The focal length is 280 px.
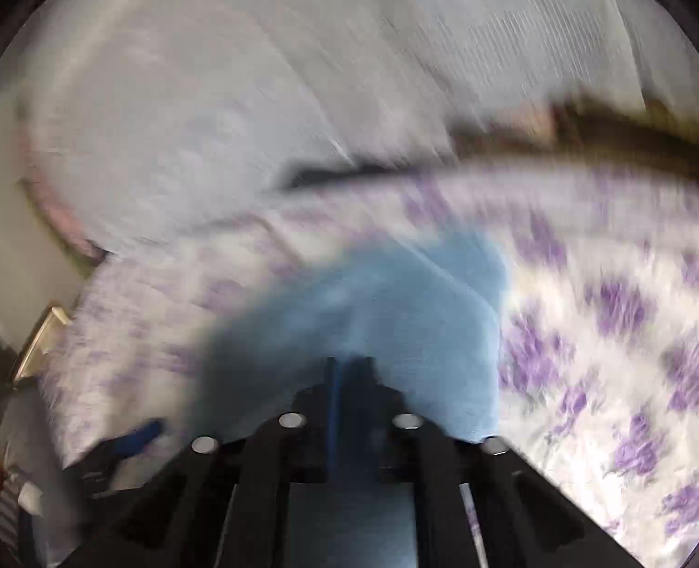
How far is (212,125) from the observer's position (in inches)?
15.83

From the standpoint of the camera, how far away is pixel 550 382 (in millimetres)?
134

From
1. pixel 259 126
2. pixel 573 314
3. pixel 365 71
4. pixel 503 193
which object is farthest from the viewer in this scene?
pixel 259 126

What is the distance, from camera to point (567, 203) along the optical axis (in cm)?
18.7

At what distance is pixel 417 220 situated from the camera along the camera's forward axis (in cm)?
28.7

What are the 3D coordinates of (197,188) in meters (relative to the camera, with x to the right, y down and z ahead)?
(-0.315, -0.199, 0.498)

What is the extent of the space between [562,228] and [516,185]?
7.2cm

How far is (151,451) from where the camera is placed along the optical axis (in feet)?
0.515

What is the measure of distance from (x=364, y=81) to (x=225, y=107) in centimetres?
24.2

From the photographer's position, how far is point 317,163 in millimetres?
438

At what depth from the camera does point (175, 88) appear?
345mm

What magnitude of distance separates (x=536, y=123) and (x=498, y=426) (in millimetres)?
382

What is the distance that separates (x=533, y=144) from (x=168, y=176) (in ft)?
2.227

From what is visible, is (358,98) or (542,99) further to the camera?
(358,98)

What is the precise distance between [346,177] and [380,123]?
0.112 m

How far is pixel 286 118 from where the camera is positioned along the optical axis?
0.388 m

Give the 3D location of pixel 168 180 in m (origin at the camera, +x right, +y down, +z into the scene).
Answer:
(-0.391, -0.228, 0.487)

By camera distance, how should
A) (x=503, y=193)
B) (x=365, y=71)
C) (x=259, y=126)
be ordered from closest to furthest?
1. (x=503, y=193)
2. (x=365, y=71)
3. (x=259, y=126)

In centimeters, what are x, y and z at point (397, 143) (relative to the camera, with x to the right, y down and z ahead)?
(6.9, -20.5, 37.1)

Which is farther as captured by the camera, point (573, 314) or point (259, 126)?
point (259, 126)

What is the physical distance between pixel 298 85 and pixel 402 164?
0.205m

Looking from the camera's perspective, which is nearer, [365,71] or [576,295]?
[576,295]

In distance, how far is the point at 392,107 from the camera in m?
0.334
